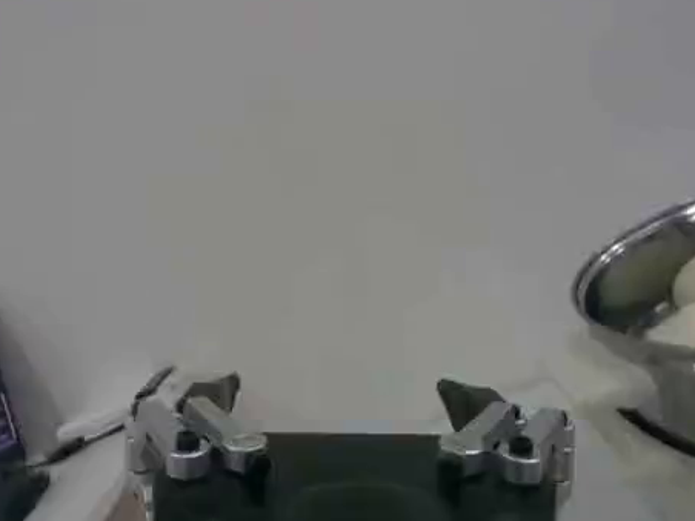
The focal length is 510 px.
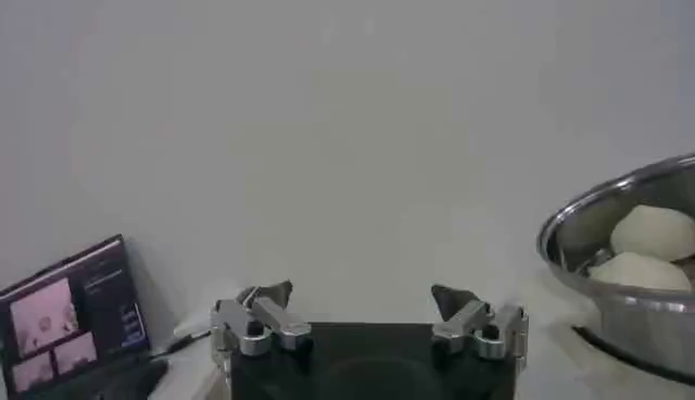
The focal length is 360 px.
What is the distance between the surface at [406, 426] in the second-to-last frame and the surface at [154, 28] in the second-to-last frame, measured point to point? 66cm.
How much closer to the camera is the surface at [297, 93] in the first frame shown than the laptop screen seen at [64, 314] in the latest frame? 13cm.
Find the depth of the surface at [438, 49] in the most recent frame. 64cm.
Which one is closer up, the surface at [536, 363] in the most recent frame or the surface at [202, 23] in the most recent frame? The surface at [536, 363] in the most recent frame.
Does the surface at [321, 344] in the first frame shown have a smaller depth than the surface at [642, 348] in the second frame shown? No.
